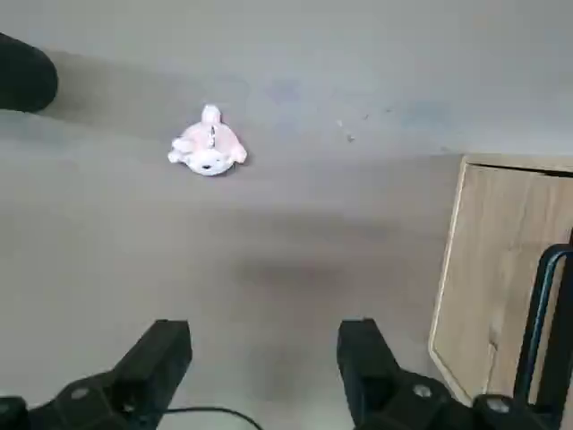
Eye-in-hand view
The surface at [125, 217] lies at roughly 54.9cm from the camera.
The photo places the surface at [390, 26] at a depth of 49.5cm.
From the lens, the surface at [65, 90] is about 51.3cm away.
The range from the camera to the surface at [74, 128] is 52.3cm.
